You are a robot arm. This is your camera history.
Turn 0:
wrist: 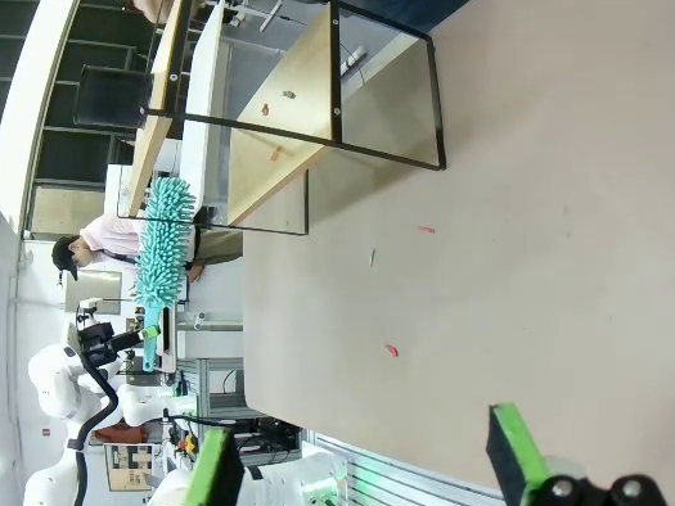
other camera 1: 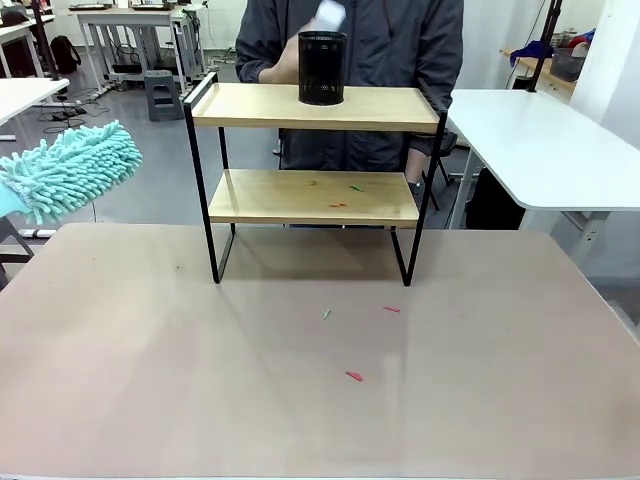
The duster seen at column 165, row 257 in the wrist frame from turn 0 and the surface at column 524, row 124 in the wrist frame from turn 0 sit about 73 centimetres from each other.
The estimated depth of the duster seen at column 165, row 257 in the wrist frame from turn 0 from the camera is 91 centimetres.
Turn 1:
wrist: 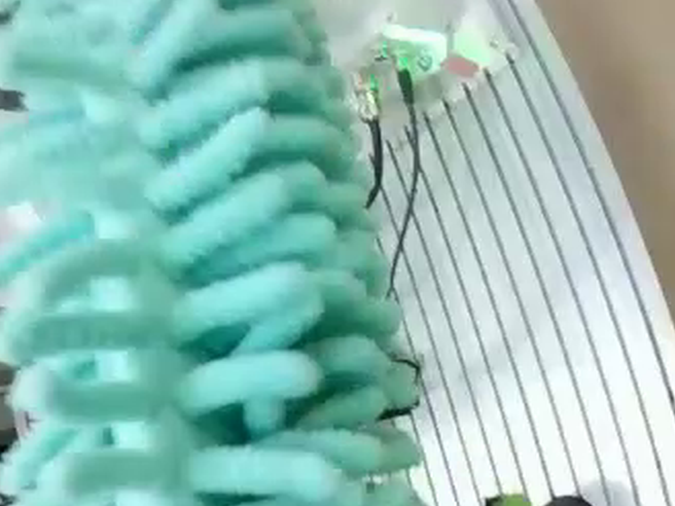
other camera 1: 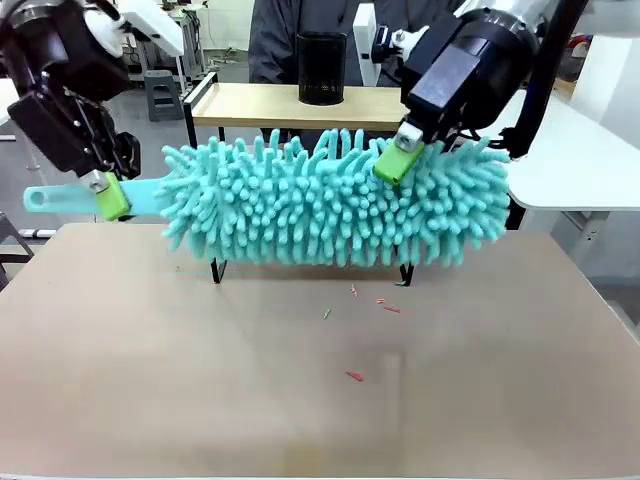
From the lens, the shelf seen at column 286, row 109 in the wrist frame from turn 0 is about 61 centimetres away.
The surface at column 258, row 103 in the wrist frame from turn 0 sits 73 centimetres from the camera.
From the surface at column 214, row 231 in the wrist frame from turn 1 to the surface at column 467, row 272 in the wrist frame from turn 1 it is 67 centimetres.
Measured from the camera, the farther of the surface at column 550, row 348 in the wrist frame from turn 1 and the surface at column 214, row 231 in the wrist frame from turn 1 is the surface at column 550, row 348 in the wrist frame from turn 1.
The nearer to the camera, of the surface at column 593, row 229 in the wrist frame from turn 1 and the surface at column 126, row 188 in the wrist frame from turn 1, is the surface at column 126, row 188 in the wrist frame from turn 1.
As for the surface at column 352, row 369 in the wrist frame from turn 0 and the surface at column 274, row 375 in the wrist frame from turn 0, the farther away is the surface at column 274, row 375 in the wrist frame from turn 0.
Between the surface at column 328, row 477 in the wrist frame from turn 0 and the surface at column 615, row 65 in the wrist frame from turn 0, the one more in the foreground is the surface at column 615, row 65 in the wrist frame from turn 0.
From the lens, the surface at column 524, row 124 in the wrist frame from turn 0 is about 46 centimetres away.
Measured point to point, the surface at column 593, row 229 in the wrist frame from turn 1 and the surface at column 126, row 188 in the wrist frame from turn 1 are 60 centimetres apart.
